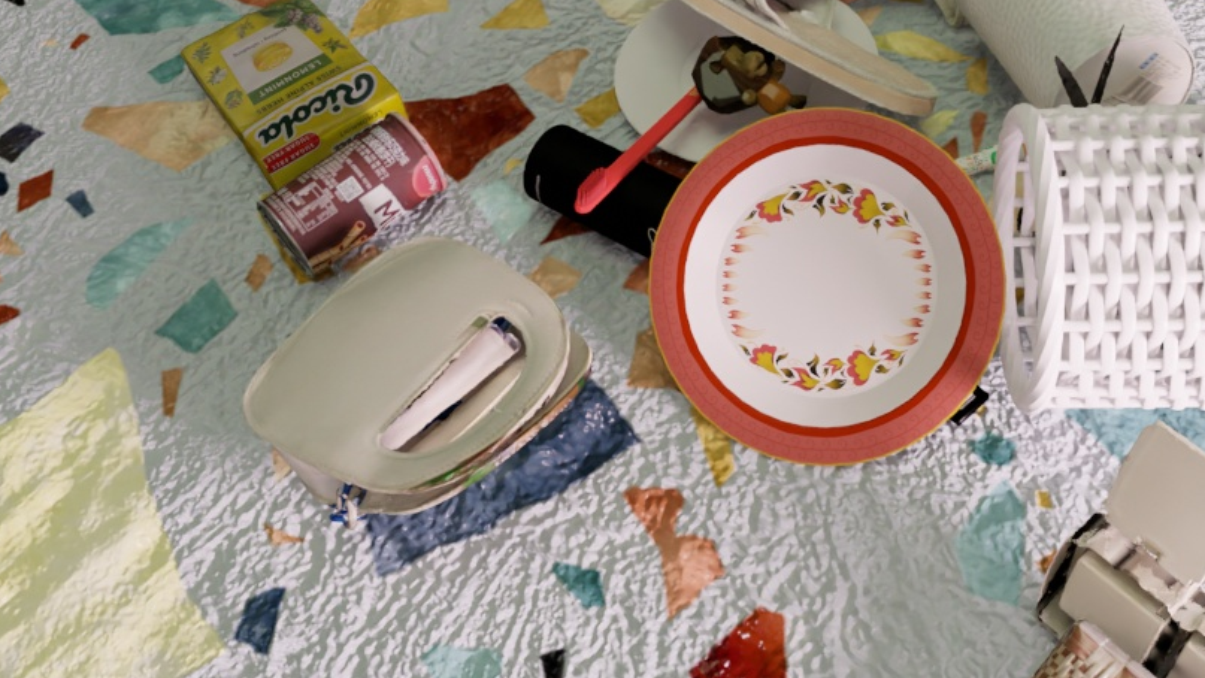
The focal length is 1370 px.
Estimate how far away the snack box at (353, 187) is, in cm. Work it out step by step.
Edge pixels: (280, 253), (431, 148)
Actual size ≈ 13.6 cm
Size in the image = √((431 - 280)² + (253 - 148)²) = 184 px
Depth = focal length · actual size / size in the image = 1370 · 13.6 / 184 = 101.3 cm
